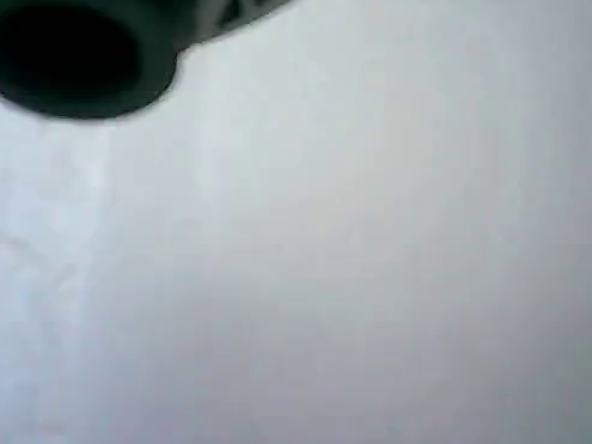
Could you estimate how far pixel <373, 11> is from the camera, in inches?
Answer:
About 7.5in.
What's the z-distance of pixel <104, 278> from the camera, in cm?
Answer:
About 22.0cm.
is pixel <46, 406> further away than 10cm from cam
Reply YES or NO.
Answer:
YES.
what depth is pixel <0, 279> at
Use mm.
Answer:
About 223mm.
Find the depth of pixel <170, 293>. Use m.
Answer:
About 0.220m.
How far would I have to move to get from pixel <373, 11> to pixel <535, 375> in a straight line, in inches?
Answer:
About 6.2in.
